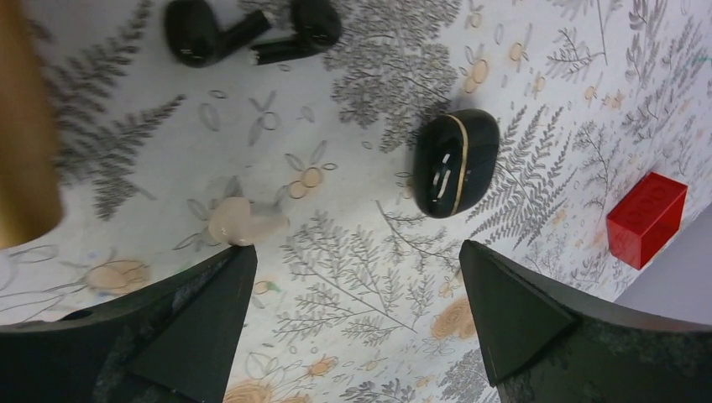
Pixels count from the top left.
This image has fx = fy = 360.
Measured against the claw, the red block lies right.
Relative to the end effector, the cream earbud falls on the left.
